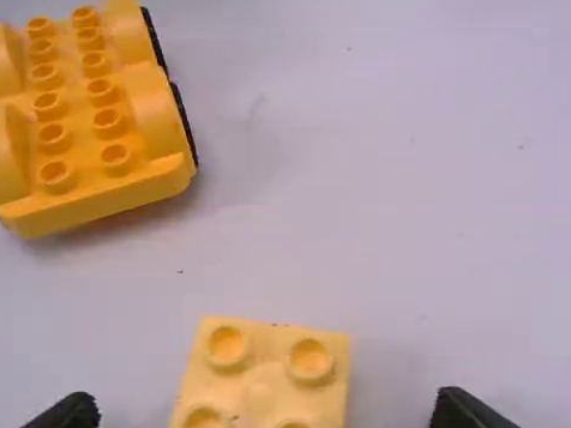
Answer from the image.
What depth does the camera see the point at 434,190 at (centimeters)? 14.5
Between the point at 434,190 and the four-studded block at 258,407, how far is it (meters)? 0.091
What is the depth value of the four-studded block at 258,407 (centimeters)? 8.2
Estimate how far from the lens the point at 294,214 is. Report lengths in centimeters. 14.1
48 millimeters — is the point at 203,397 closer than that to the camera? no
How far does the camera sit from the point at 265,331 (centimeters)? 9.1
